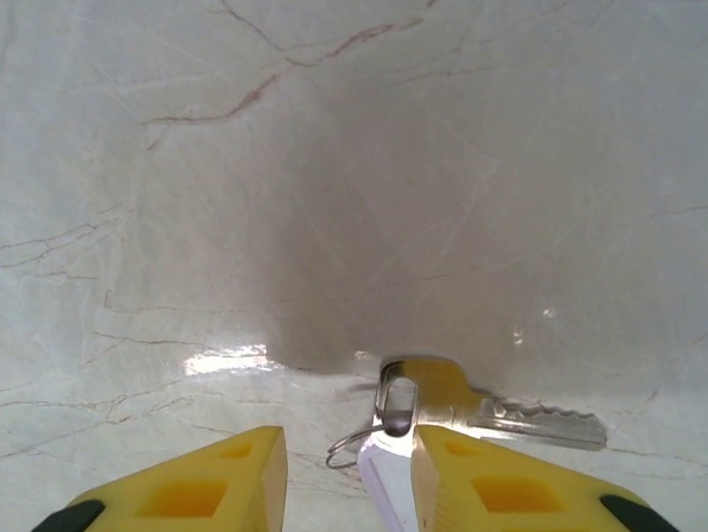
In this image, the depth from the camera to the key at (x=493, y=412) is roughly 10.7 centimeters.
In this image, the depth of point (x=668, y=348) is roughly 9.7 centimeters.
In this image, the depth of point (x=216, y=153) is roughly 9.3 centimeters.
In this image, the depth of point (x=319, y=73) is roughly 8.7 centimeters.
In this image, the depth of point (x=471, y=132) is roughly 8.8 centimeters.
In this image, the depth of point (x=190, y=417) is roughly 11.5 centimeters.
